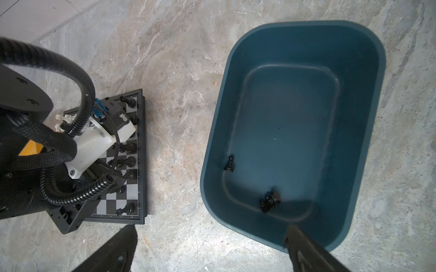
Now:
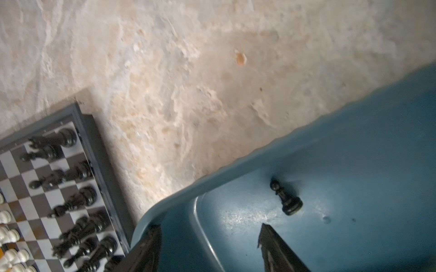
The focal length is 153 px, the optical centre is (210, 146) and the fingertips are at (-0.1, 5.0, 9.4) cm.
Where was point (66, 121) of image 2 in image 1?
[134, 96]
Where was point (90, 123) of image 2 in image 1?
[143, 101]
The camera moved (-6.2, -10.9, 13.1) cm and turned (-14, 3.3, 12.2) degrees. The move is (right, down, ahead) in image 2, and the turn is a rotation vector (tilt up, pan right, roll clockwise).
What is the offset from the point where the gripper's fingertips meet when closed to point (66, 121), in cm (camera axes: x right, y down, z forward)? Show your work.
Match in image 1: (134, 96)
Lens distortion: small, but non-square pixels can throw off triangulation
Depth by eye: about 14.7 cm
Right of the camera = (x - centre x) * depth / focal length = (66 - 210) * 14.7 / 153 = -13.8 cm
Down from the camera = (y - centre y) * depth / focal length = (121 - 146) * 14.7 / 153 = -2.4 cm
Offset = (right, down, depth) - fingertips = (-13.8, -2.4, 14.7) - (-0.1, 5.0, 9.4) = (-13.7, -7.4, 5.3) cm
Would closing now pinch that exact spot? no
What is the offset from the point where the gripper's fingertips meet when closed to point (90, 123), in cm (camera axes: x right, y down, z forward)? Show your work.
Match in image 1: (143, 101)
Lens distortion: small, but non-square pixels can throw off triangulation
Depth by eye: about 15.0 cm
Right of the camera = (x - centre x) * depth / focal length = (90 - 210) * 15.0 / 153 = -11.8 cm
Down from the camera = (y - centre y) * depth / focal length = (123 - 146) * 15.0 / 153 = -2.3 cm
Offset = (right, down, depth) - fingertips = (-11.8, -2.3, 15.0) - (-0.1, 5.0, 9.4) = (-11.7, -7.3, 5.6) cm
Would closing now pinch that exact spot? no
